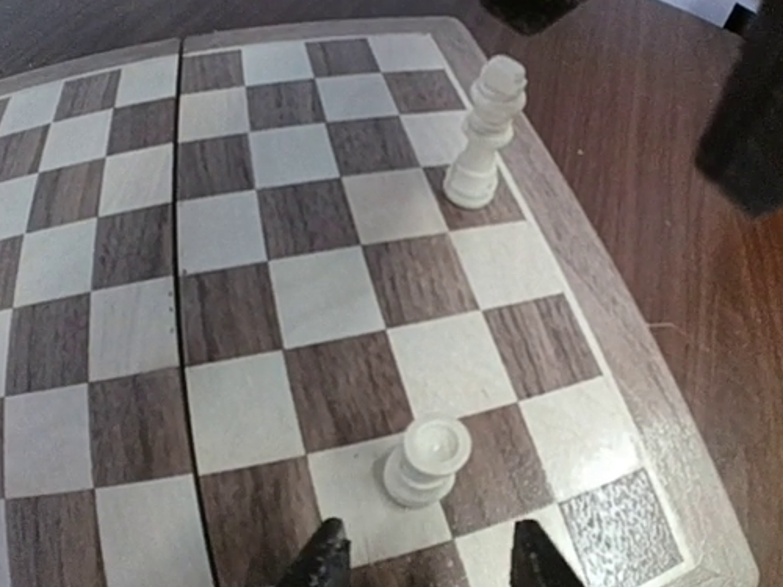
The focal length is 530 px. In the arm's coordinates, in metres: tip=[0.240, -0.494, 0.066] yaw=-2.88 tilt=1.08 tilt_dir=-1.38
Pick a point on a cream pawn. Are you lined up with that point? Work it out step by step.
Cream pawn: pixel (428, 462)
Spot straight below the gripper: (417, 558)
Gap right in the picture ~ -0.001 m
Gap up in the picture ~ 0.017 m
Picture right, in the arm's axes = (cos(yaw), sin(yaw)) = (cos(-2.88), sin(-2.88)) = (-0.966, -0.259)
Picture up, in the arm's axes = (-sin(yaw), cos(yaw)) = (0.259, -0.966)
Move = gap right * picture right + gap up * picture up = -0.001 * (-0.966, -0.259) + 0.017 * (0.259, -0.966) = (0.005, -0.016) m
New position = tip + move = (0.240, -0.494) + (0.005, -0.016) = (0.245, -0.510) m
Distance to move = sqrt(0.005**2 + (-0.016)**2) = 0.017 m
Lined up (within 0.02 m)? 0.017 < 0.02, so yes
